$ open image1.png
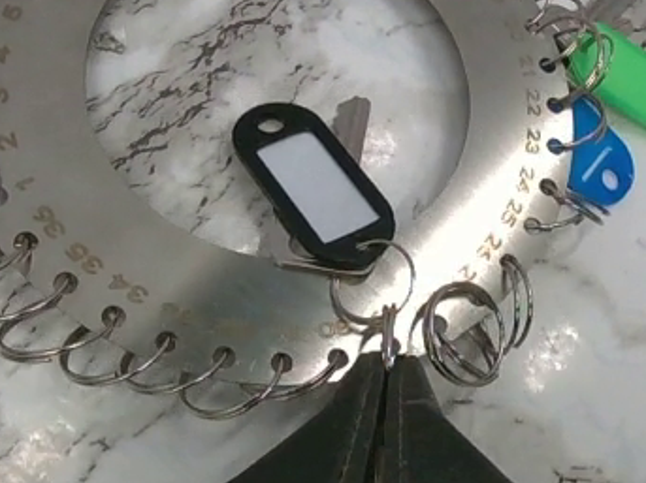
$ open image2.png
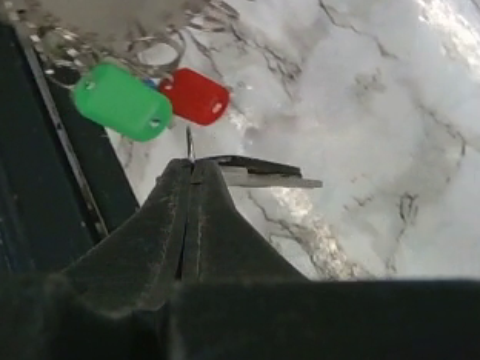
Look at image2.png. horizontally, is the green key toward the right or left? left
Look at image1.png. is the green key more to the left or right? right
